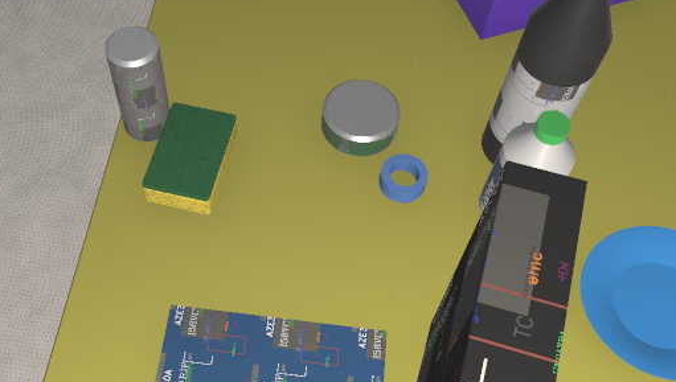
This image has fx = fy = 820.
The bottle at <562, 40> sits 0.746 metres from the camera.
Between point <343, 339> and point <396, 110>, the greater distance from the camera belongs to point <396, 110>.
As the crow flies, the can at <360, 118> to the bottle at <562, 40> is 0.234 metres.
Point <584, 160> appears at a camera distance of 0.929 metres.
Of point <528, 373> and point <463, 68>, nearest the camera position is point <528, 373>.
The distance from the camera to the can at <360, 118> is 0.894 metres.
